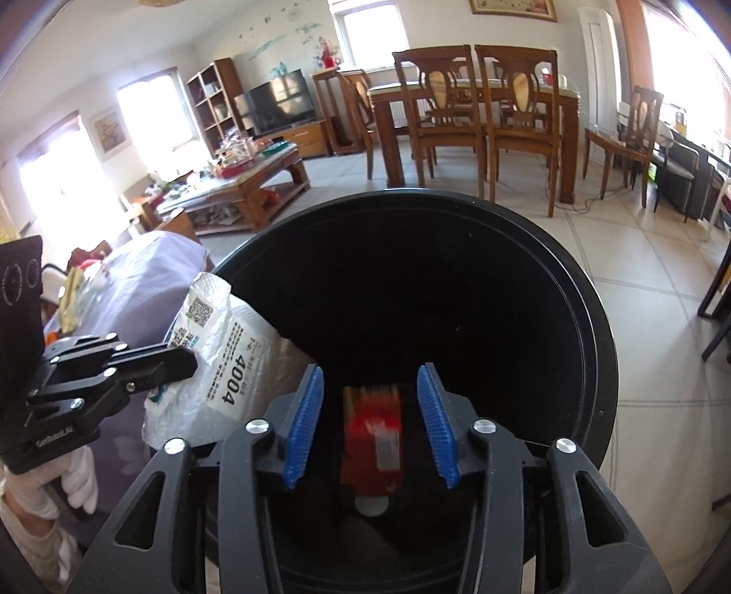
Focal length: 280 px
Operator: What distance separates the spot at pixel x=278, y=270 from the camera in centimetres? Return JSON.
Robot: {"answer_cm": 23.8}
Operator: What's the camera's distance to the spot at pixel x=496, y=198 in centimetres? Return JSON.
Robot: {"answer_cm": 160.4}
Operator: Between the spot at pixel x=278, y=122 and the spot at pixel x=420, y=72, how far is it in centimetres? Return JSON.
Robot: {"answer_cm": 273.2}
